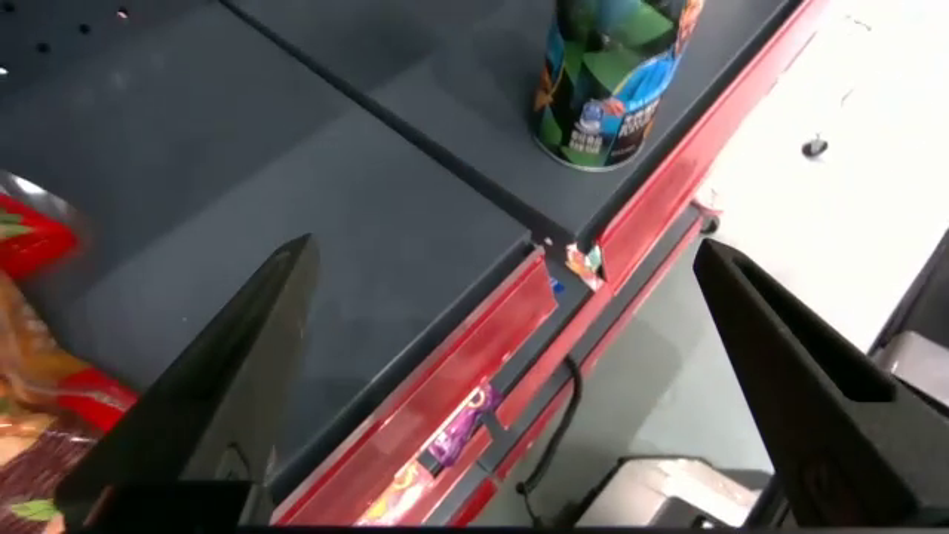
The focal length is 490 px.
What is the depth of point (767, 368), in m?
0.10
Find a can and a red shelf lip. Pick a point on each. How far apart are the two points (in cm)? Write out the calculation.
Can: pixel (617, 39), depth: about 20.9 cm
Red shelf lip: pixel (341, 488), depth: about 19.9 cm
Offset in the image plane: about 22.2 cm
Depth offset = 20.9 - 19.9 = 1.0 cm
Distance = sqrt(offset in the image plane^2 + depth offset^2) = sqrt(22.2^2 + 1.0^2) = 22.2 cm
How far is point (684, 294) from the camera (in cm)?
126.5
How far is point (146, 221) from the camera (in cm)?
24.6
